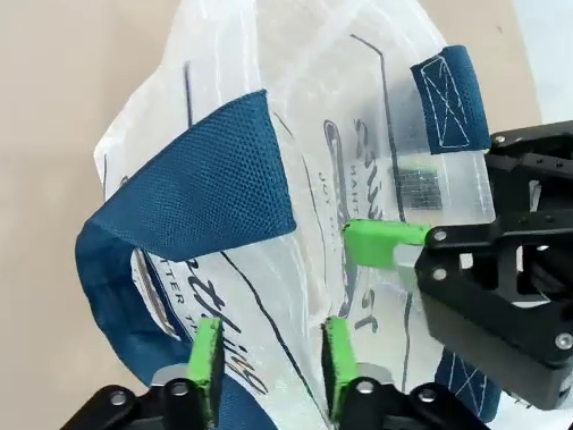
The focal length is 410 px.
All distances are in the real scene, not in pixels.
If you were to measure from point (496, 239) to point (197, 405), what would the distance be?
9.6cm

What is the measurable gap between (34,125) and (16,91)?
0.04 m

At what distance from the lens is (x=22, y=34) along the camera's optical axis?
29.7 centimetres

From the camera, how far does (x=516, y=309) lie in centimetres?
9.9

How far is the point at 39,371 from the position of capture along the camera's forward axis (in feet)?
1.06

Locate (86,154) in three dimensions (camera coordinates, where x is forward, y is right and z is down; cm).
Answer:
(33.4, -17.8, -5.4)

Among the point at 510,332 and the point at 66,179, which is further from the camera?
the point at 66,179

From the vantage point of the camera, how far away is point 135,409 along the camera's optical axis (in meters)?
0.09

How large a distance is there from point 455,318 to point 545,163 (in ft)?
0.25

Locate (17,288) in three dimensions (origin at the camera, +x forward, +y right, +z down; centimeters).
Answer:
(31.3, -24.4, 6.7)

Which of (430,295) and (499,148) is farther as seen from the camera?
(499,148)

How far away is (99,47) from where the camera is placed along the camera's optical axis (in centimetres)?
33.0

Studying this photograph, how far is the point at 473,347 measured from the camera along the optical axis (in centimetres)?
10.6

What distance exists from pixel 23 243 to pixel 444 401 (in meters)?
0.35

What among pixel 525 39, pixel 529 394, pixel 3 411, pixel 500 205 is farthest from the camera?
pixel 525 39

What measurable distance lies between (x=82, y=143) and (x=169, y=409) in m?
0.31

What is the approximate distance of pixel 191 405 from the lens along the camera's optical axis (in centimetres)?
8.9

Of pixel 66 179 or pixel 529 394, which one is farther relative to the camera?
pixel 66 179

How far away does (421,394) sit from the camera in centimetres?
9.7

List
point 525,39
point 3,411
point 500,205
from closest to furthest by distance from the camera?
point 500,205, point 3,411, point 525,39

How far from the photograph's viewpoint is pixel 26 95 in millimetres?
306

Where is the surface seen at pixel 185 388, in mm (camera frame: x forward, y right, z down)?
(95, -25, 44)

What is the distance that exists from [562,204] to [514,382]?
6.8 centimetres
